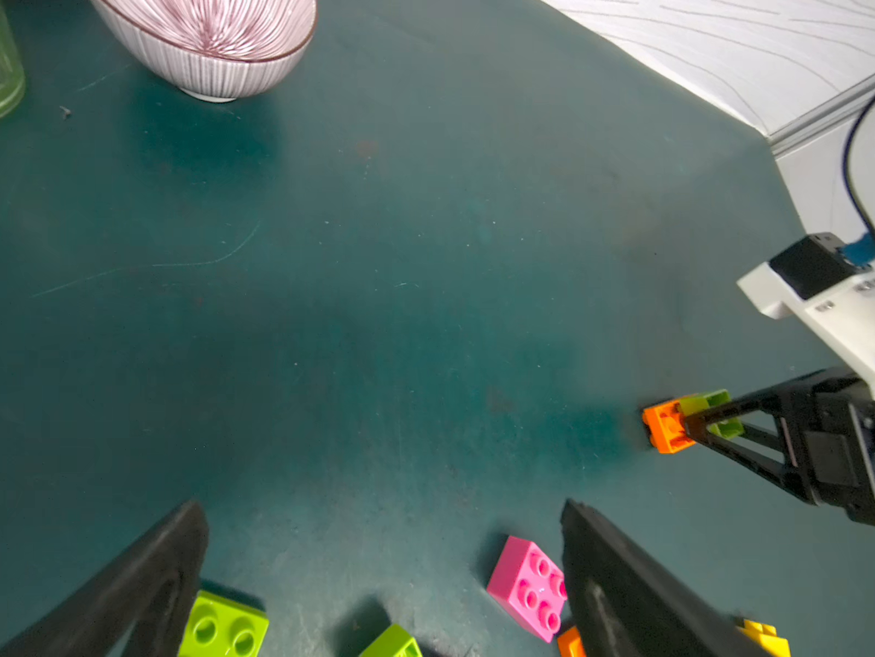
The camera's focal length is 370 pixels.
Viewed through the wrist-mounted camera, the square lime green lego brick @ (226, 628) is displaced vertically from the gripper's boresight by 8.1 centimetres down.
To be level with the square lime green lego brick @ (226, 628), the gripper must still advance 1.6 centimetres.
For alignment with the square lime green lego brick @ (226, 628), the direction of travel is left.
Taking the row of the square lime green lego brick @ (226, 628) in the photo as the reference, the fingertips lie above it.
